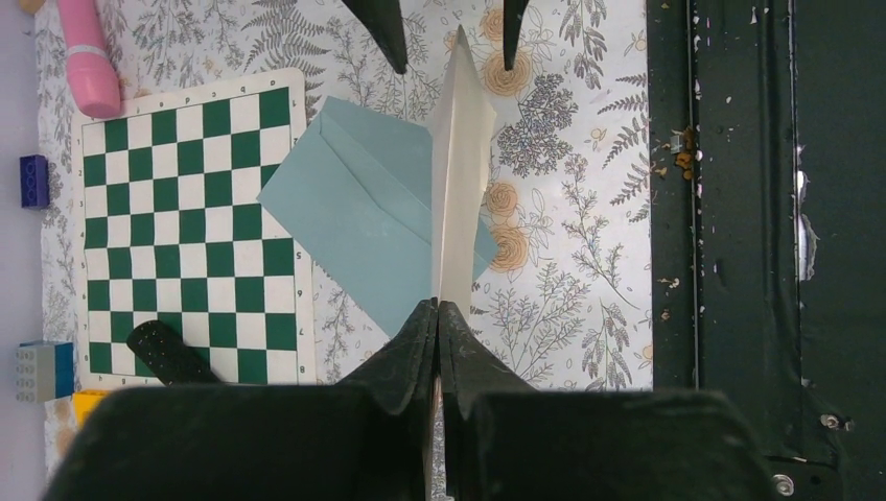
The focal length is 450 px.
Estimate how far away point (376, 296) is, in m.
0.412
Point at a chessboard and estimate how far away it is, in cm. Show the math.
Position in the image: (189, 260)
Edge pixels: (187, 89), (195, 350)
Span in the image = √((195 − 187)² + (350 − 89)²) = 261 px
True span ≈ 28.1 cm
Distance = focal length × true span / span in the image = 450 × 28.1 / 261 = 48.4 cm
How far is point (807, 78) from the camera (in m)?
0.305
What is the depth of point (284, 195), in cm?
44.2
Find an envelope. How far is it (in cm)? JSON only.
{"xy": [346, 193], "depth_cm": 42.0}
